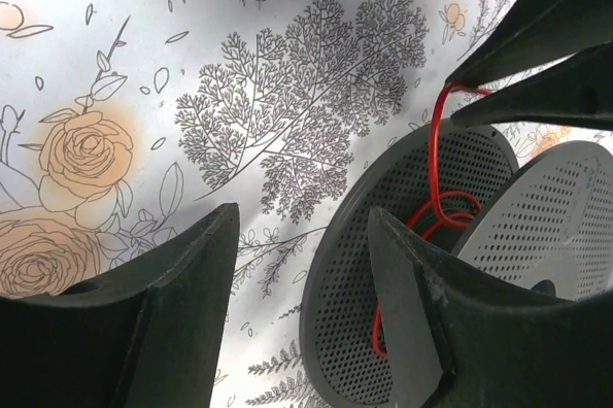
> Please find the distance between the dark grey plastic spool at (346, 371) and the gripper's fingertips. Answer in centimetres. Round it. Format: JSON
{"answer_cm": 13}
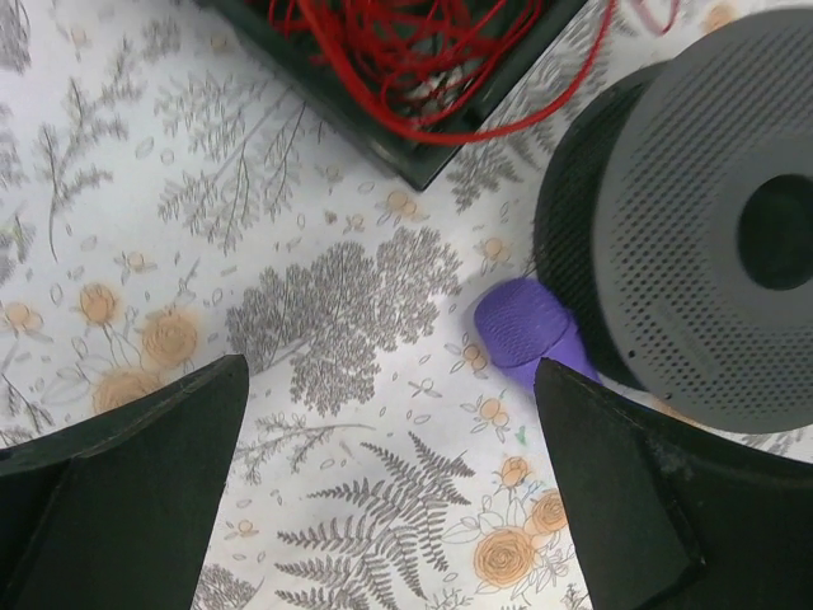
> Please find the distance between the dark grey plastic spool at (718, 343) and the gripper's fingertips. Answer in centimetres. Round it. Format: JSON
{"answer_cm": 18}
